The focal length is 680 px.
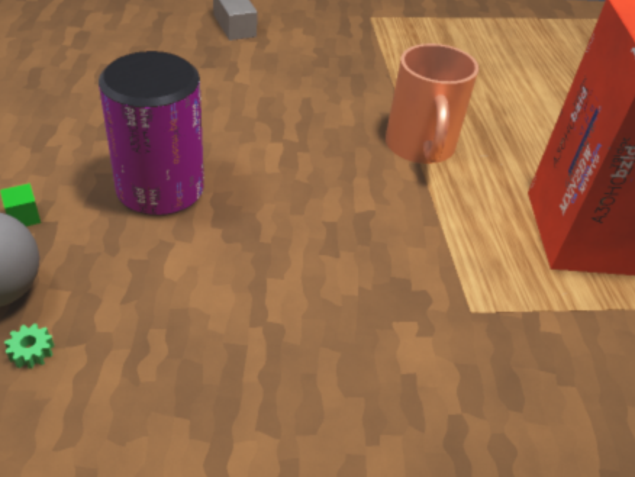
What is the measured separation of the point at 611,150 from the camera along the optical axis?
1.523 ft

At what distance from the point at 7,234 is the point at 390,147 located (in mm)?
348

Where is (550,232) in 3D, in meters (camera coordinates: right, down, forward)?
(0.181, -0.004, 0.549)

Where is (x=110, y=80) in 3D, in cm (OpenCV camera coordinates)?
(-14.9, -11.4, 48.6)

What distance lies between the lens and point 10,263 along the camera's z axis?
0.43 meters

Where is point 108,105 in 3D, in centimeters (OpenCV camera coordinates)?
(-15.1, -9.6, 48.4)

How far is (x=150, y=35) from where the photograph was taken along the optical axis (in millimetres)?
760

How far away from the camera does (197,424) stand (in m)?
0.41

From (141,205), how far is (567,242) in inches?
12.89

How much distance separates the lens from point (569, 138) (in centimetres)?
53.1

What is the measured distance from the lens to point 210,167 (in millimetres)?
599

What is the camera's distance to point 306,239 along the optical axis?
543mm

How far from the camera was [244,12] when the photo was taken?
750 mm

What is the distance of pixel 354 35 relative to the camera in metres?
0.79
